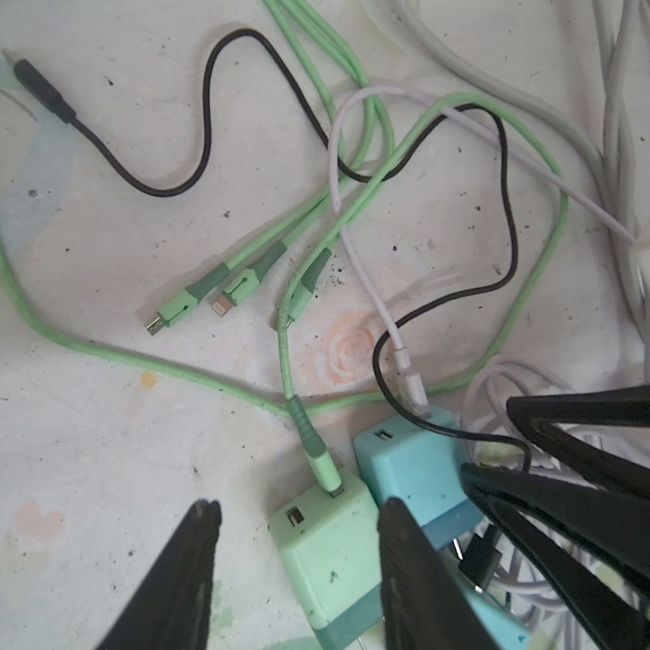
From the camera's angle, does the small teal cube-shaped charger plug located at (x=410, y=459) head right if it's pushed away from the black plug located at (x=27, y=73)?
yes

If a divider were set up midway between the black plug located at (x=27, y=73) and the small teal cube-shaped charger plug located at (x=410, y=459), which compartment would the black plug located at (x=27, y=73) end up in, from the camera's view: right or left?
left

If this photo were rotated 180 degrees, which would then sit nearer the bottom edge, the black plug located at (x=27, y=73) or the small teal cube-shaped charger plug located at (x=410, y=459)?
the black plug

Taking image rows numbered from the top, is the row of the small teal cube-shaped charger plug located at (x=410, y=459) minus the row of the black plug located at (x=27, y=73) negative or positive?
positive

